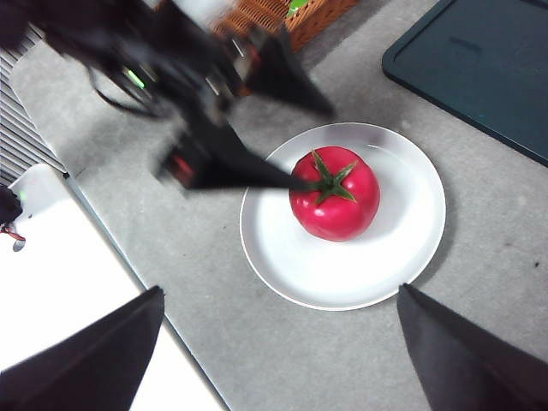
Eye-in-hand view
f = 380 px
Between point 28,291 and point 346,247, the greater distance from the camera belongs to point 28,291.
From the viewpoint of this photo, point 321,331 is 0.325 meters away.
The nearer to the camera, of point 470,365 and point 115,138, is point 470,365.
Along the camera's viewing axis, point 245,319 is 0.350 meters out.
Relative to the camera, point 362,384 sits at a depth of 0.299 meters.
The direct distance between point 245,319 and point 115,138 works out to 0.312 meters.
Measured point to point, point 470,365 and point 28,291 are 0.497 meters apart.
